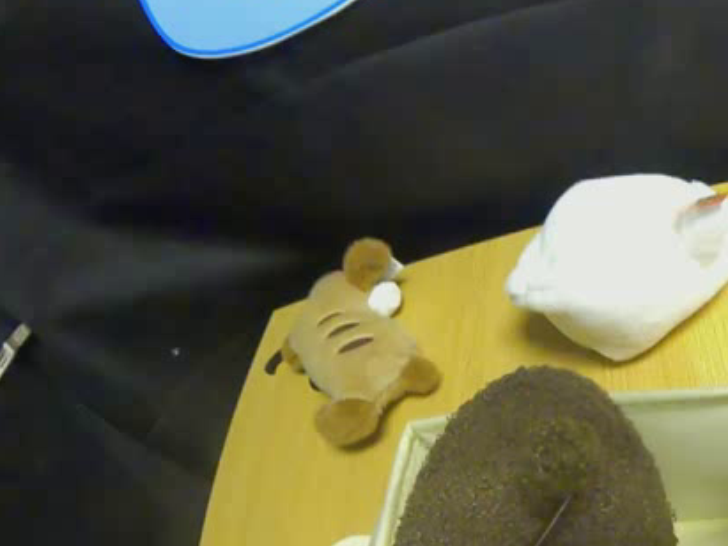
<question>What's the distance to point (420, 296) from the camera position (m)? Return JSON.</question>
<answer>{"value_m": 0.636}</answer>
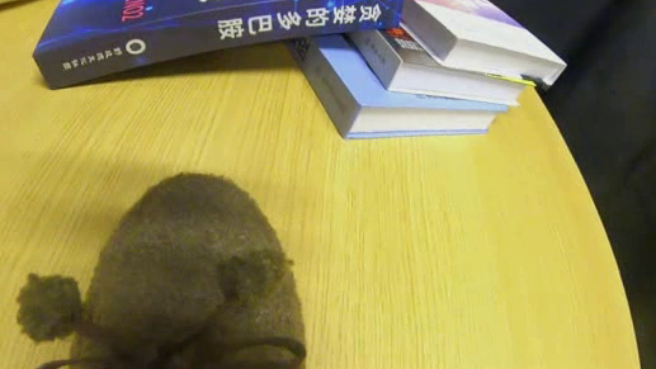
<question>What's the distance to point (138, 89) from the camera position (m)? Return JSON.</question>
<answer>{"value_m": 0.275}</answer>
